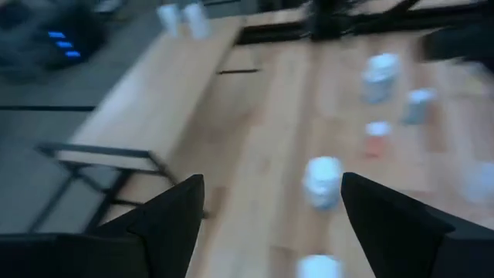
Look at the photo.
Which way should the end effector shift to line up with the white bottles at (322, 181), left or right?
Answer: Easy: right.
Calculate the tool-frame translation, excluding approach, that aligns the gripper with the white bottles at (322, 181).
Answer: Move 8.5 cm right and 10.6 cm down.
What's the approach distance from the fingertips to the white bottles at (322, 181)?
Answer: That'd be 19.4 cm.
